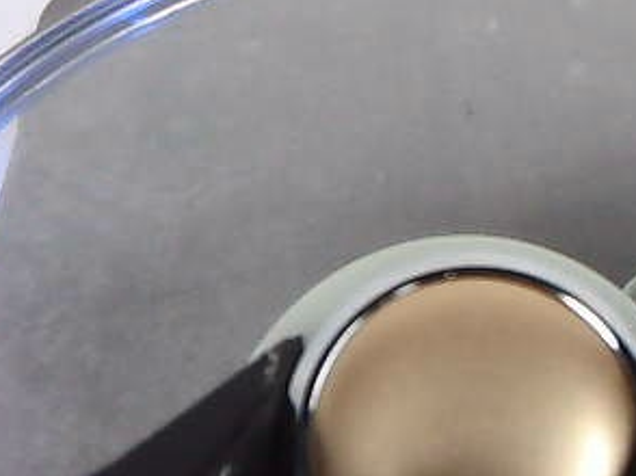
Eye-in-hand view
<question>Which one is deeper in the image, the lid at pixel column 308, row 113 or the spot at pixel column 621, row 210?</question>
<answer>the lid at pixel column 308, row 113</answer>
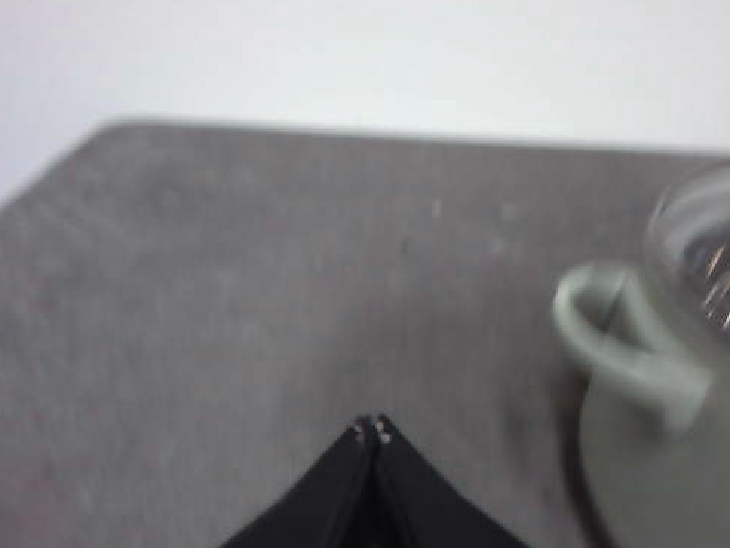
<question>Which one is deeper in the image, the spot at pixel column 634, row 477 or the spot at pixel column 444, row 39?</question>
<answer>the spot at pixel column 444, row 39</answer>
